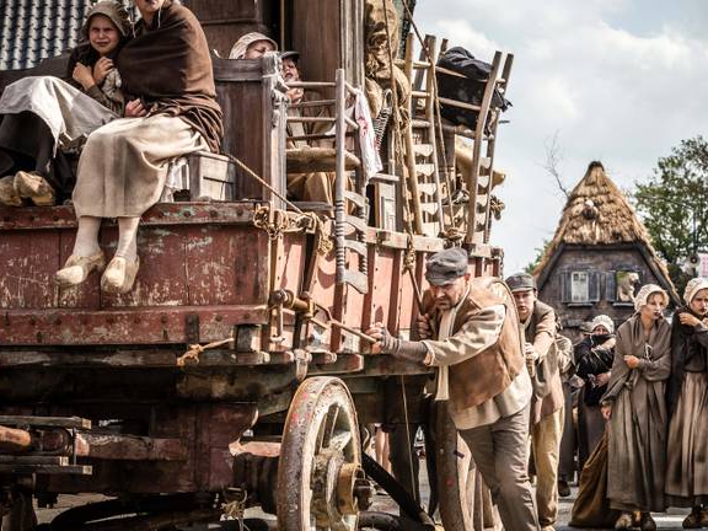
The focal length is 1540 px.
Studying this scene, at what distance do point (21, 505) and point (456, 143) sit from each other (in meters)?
5.32

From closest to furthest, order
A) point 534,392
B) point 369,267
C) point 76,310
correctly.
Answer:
1. point 76,310
2. point 369,267
3. point 534,392

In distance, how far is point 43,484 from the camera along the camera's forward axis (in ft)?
23.5

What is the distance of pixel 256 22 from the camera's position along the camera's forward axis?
33.5 ft

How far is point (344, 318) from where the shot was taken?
307 inches

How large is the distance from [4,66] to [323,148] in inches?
738

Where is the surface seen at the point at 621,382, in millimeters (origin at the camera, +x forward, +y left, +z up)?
(12014, -2097, -921)

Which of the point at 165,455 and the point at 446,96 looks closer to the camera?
the point at 165,455

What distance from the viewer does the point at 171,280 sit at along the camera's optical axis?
22.4 feet

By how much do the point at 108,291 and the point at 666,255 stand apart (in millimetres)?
61339

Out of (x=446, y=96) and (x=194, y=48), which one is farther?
(x=446, y=96)

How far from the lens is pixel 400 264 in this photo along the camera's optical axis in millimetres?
8879

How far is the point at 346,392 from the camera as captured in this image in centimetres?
734

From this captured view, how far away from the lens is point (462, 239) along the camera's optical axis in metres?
10.4

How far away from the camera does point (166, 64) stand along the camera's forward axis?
725cm

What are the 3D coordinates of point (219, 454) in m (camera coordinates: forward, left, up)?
(7.01, 0.61, -0.86)

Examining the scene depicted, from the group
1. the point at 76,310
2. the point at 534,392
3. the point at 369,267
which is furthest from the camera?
the point at 534,392

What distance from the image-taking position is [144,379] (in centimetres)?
729

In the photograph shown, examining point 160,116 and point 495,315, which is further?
point 495,315

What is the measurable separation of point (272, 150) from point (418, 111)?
4.25 m

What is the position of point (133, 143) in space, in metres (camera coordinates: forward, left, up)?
(6.81, 0.97, 0.54)

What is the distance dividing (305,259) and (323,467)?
38.2 inches

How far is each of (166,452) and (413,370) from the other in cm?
249
